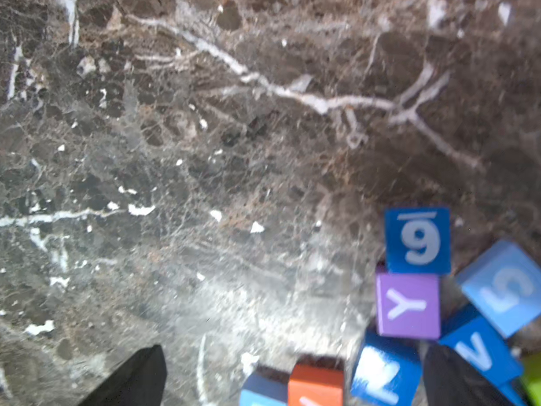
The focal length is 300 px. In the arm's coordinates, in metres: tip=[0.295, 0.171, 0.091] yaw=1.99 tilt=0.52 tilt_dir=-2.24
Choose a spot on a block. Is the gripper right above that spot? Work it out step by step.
Block: pixel (316, 404)
Going straight down, the gripper lands at: (327, 286)
Error right in the picture: about -0.005 m
Error up in the picture: about -0.059 m
Picture right, in the arm's axes = (cos(yaw), sin(yaw)) = (cos(1.99), sin(1.99)) = (-0.407, 0.913)
Picture up, in the arm's axes = (-sin(yaw), cos(yaw)) = (-0.913, -0.407)
Move = error right * picture right + error up * picture up = -0.005 * (-0.407, 0.913) + (-0.059) * (-0.913, -0.407) = (0.056, 0.019) m
New position = tip + move = (0.295, 0.171) + (0.056, 0.019) = (0.351, 0.190) m
Length of the move = sqrt(0.056^2 + 0.019^2) = 0.059 m
Lined up (within 0.02 m)? 0.059 >= 0.02, so no
